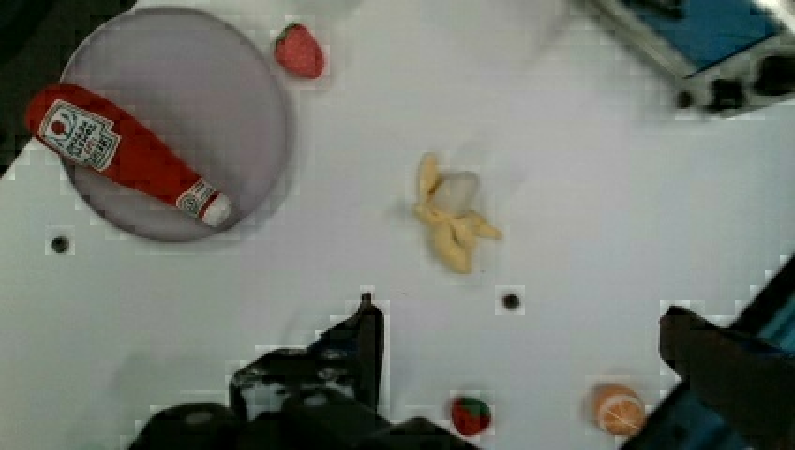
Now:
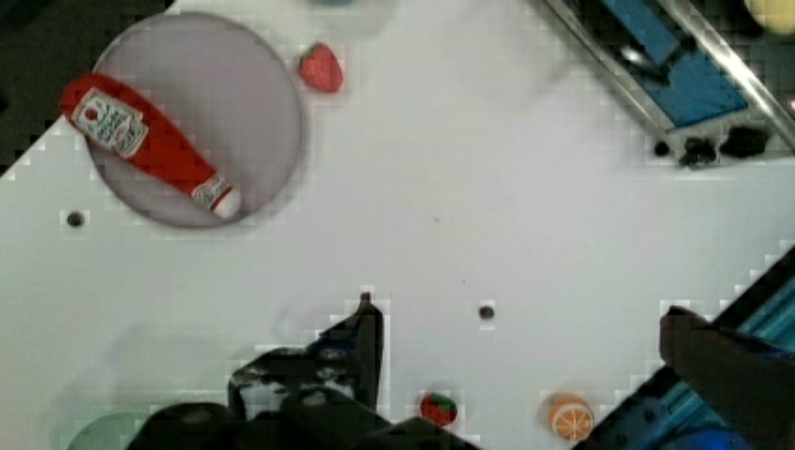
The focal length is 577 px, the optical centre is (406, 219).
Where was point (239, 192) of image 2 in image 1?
[226, 196]
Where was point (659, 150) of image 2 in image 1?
[680, 102]
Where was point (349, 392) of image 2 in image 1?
on the gripper
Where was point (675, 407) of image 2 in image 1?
hidden
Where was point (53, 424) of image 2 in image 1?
out of view
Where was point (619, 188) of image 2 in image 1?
[641, 149]
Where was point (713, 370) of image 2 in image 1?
on the gripper
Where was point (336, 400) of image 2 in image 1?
on the gripper
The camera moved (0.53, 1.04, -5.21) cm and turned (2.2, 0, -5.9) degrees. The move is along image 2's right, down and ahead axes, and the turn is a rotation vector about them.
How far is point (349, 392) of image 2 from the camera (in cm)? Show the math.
Match in image 1: it moves with the camera, so can't triangulate
Estimated depth ≈ 11.0 cm
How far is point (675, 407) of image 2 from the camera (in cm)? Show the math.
Match in image 1: hidden, so can't triangulate
Estimated depth ≈ 58.7 cm
